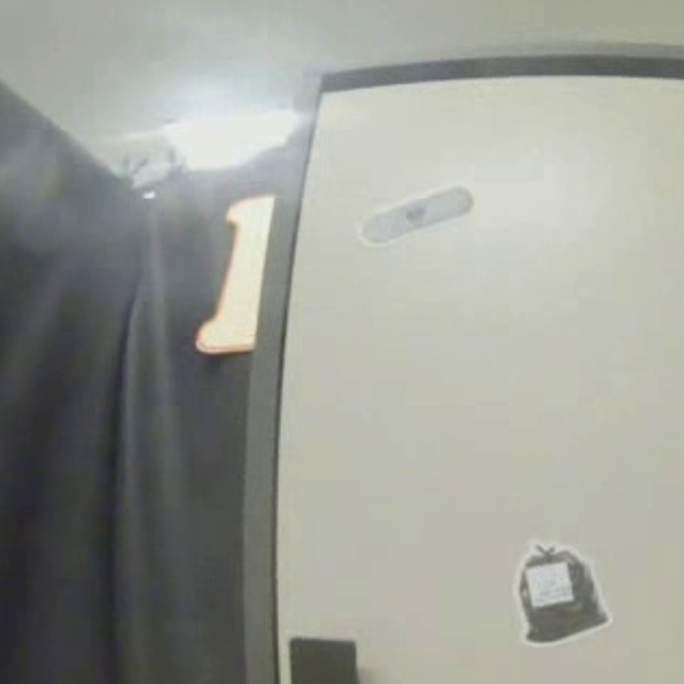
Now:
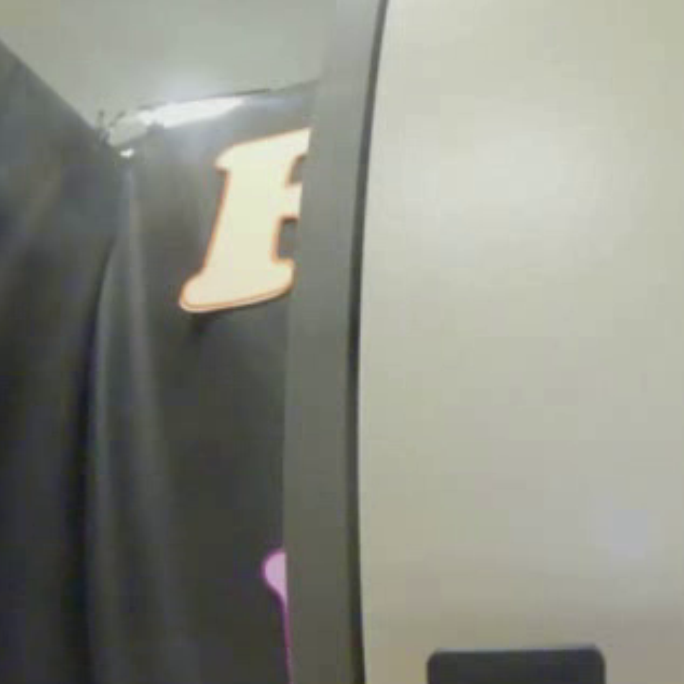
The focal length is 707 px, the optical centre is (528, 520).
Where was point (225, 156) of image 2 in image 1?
[234, 210]
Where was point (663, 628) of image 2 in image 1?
[406, 634]
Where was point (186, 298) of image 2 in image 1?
[201, 340]
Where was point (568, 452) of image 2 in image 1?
[367, 549]
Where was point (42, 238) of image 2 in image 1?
[78, 278]
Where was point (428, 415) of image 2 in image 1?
[306, 528]
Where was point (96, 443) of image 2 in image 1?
[125, 458]
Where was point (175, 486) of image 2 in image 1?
[192, 497]
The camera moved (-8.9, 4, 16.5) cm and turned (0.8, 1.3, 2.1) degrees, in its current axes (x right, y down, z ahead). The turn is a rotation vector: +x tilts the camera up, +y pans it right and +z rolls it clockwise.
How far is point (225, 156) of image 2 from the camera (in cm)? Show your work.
Same point in image 1: (234, 210)
Lens distortion: too large to triangulate
Depth ≈ 83.6 cm
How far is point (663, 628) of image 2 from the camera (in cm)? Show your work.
Same point in image 1: (406, 634)
Lens distortion: too large to triangulate
Depth ≈ 14.8 cm
